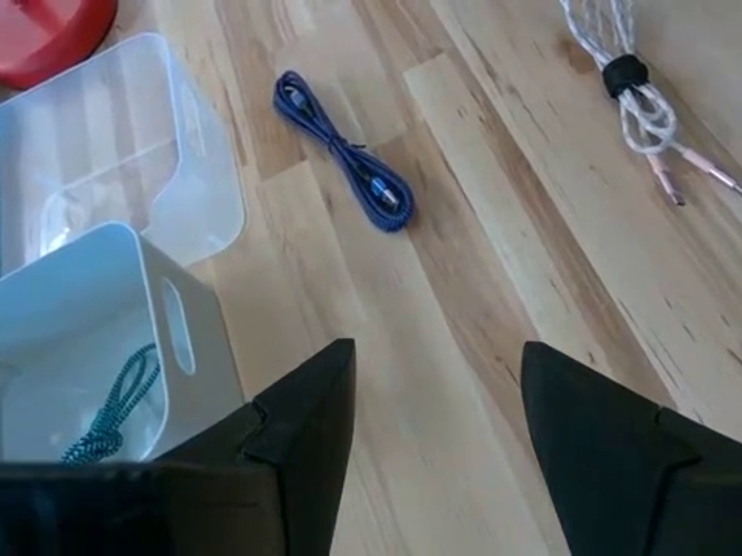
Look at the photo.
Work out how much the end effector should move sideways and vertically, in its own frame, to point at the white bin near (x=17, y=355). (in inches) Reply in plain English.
Move the gripper 11.0 in left and 4.3 in down.
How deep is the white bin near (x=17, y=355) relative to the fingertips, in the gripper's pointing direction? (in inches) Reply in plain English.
8.3 in from the fingertips.
